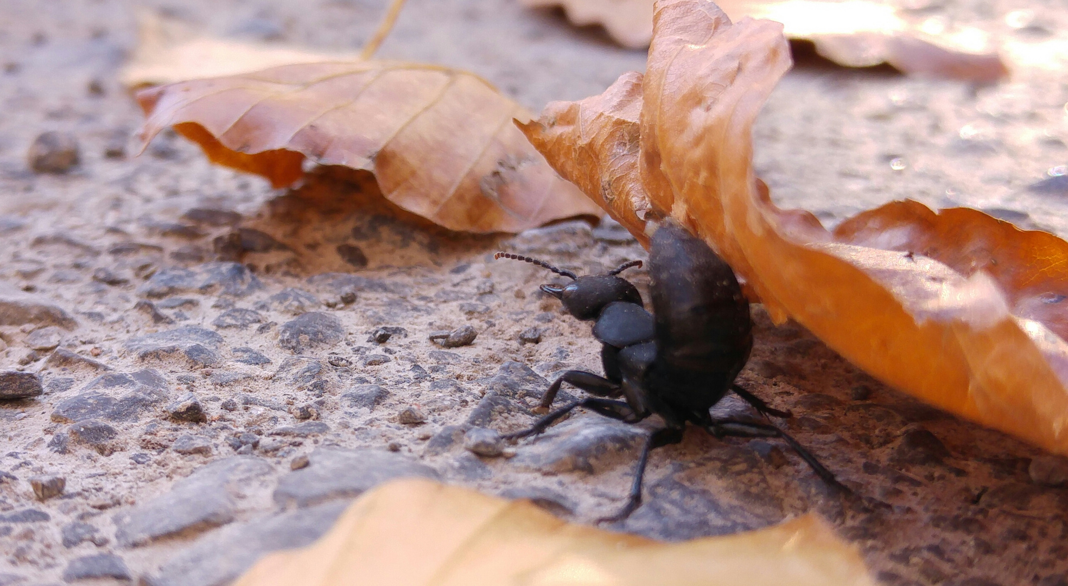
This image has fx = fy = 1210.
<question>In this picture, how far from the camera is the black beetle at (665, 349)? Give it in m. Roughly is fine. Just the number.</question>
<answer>0.09</answer>
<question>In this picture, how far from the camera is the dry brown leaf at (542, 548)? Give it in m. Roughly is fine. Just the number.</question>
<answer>0.08</answer>
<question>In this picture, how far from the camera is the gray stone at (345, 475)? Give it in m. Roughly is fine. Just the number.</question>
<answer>0.08</answer>
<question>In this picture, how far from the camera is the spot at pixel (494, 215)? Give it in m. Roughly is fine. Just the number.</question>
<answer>0.12</answer>
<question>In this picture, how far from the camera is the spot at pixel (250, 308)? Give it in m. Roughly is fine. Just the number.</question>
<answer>0.11</answer>
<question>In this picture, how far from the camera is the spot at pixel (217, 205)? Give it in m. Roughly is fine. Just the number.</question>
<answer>0.13</answer>
